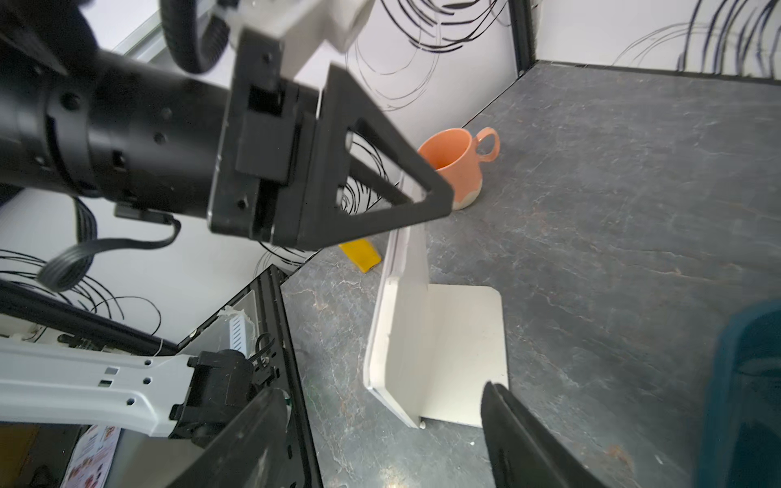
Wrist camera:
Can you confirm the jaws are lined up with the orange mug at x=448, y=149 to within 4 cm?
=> no
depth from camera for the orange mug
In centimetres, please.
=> 44.9 cm
